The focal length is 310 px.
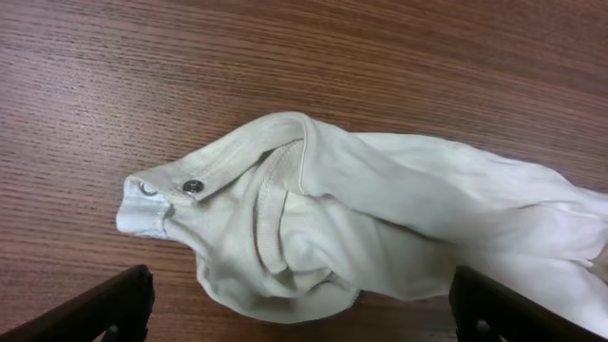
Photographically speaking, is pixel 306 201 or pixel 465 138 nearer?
pixel 306 201

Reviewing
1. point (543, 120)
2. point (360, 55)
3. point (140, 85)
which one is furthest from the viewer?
point (543, 120)

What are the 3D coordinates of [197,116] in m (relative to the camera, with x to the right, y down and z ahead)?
(-0.057, -0.029, 0.162)

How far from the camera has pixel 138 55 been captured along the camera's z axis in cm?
15.6

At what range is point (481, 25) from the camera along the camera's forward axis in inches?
7.52

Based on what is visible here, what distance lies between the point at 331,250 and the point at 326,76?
0.315 feet

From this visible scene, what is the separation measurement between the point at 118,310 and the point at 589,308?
10.19 inches

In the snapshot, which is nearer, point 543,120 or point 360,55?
point 360,55

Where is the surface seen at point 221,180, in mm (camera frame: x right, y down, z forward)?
(-42, 5, 157)

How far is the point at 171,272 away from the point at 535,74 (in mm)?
251

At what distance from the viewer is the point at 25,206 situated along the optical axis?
14.8 centimetres

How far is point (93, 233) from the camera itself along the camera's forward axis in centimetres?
15.4

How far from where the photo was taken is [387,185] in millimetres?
170

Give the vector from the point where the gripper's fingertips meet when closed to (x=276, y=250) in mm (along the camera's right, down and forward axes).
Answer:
(-14, 7, 64)

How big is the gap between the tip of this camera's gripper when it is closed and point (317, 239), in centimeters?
6.7

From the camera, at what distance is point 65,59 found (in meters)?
0.150

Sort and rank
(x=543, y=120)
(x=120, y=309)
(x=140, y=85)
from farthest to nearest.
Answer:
(x=543, y=120), (x=140, y=85), (x=120, y=309)

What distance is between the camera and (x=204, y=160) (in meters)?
0.158

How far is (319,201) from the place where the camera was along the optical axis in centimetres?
16.6

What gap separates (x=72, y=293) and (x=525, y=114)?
281 mm

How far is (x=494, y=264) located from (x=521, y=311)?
0.141 metres

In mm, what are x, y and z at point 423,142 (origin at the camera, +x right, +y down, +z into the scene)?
(68, -17, 178)

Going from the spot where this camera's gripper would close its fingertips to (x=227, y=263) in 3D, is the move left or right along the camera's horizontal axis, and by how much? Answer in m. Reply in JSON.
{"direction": "left", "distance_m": 0.038}

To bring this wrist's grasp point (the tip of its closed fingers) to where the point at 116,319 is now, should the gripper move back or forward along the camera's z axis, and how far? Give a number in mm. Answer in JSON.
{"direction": "back", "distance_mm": 18}

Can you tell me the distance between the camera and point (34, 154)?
0.488 feet

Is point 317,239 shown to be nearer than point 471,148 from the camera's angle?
Yes

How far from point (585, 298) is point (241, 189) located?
22.3 centimetres
